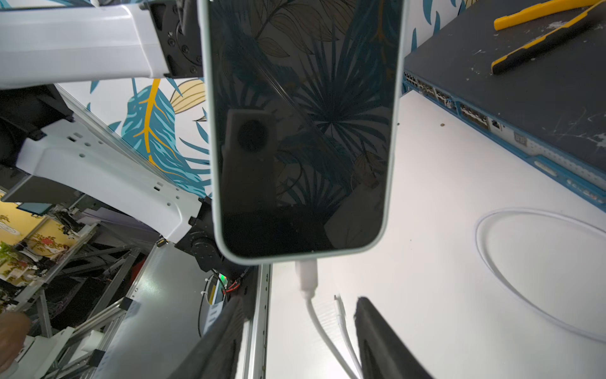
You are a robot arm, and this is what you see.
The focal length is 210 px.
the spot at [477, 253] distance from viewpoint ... 22.2 cm
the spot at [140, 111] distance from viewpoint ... 56.2 cm
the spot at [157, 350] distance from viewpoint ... 42.9 cm
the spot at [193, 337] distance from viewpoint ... 39.5 cm
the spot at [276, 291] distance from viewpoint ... 34.8 cm
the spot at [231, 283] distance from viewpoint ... 40.4 cm
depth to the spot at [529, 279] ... 18.8 cm
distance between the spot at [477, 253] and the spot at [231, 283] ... 37.8 cm
